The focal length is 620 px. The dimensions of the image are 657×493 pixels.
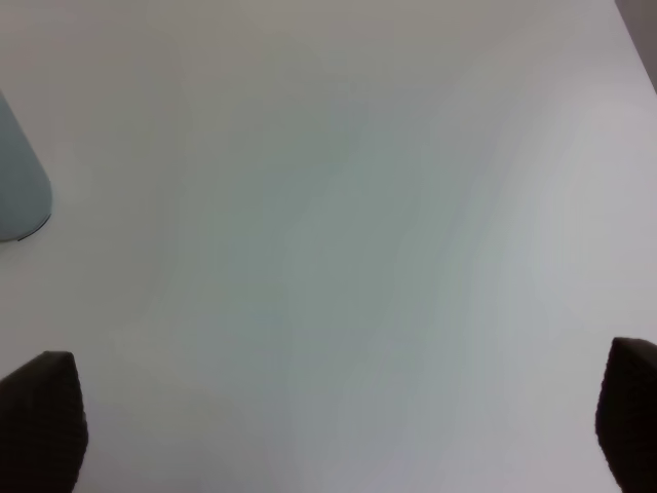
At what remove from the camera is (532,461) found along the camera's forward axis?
1.197ft

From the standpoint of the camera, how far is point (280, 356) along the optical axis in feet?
1.31

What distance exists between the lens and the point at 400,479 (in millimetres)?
357

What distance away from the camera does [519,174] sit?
1.639ft

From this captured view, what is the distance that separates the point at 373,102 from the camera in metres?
0.55

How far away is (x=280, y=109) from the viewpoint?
535mm

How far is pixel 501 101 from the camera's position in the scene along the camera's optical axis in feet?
1.81

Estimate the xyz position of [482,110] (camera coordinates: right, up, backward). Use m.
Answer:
(0.137, 0.122, -0.544)

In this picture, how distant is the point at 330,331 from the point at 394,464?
9.4cm

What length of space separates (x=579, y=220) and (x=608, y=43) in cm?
23.4

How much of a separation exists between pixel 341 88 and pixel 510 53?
0.558 ft

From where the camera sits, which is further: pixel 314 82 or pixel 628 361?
pixel 314 82

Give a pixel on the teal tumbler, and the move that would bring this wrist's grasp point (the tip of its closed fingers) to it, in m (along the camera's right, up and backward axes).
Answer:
[15,175], offset (-0.206, 0.079, -0.286)

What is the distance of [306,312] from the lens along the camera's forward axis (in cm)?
42.0

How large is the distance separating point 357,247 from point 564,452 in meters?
0.19

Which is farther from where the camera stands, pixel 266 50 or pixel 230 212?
pixel 266 50

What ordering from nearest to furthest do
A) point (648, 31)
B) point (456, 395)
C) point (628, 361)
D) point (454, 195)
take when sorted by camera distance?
point (628, 361), point (456, 395), point (454, 195), point (648, 31)

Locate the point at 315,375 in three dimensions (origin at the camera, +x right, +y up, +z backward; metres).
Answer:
(-0.007, -0.079, -0.393)
